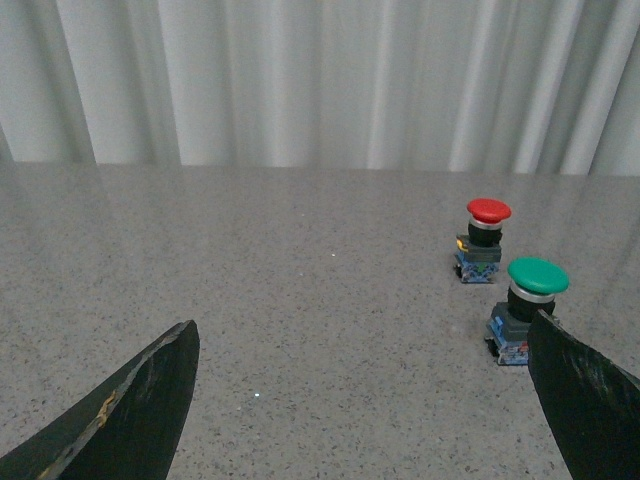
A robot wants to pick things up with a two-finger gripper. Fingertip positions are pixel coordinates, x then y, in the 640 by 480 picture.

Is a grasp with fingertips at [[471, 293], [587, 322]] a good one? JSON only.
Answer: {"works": true}

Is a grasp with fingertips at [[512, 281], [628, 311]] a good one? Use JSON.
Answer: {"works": false, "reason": "slips"}

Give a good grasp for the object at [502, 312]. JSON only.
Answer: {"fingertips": [[484, 292], [574, 322]]}

